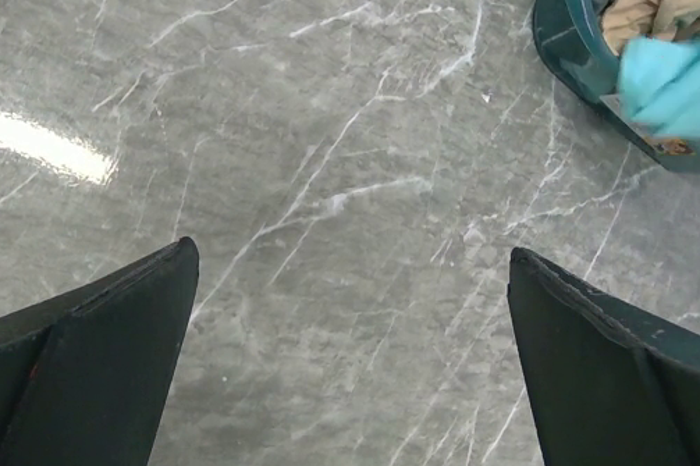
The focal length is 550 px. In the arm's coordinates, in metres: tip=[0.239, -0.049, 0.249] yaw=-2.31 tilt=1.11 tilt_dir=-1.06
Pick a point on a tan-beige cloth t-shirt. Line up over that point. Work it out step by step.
Tan-beige cloth t-shirt: at (665, 0)
Going straight down, the gripper lands at: (165, 260)
Gap right in the image ~ 0.369 m
Gap up in the image ~ 0.229 m
Image right, in the arm's axes = (cos(yaw), sin(yaw)) = (cos(-2.31), sin(-2.31)) = (-0.674, -0.739)
Image up, in the arm's axes = (-sin(yaw), cos(yaw)) = (0.739, -0.674)
Move = gap right * image right + gap up * image up = 0.369 * (-0.674, -0.739) + 0.229 * (0.739, -0.674) = (-0.079, -0.427) m
Goal = tip + move = (0.239, -0.049) + (-0.079, -0.427) = (0.160, -0.476) m
Distance to move = sqrt((-0.079)**2 + (-0.427)**2) = 0.434 m
Lined up before moving (within 0.02 m)? 0.434 >= 0.02, so no
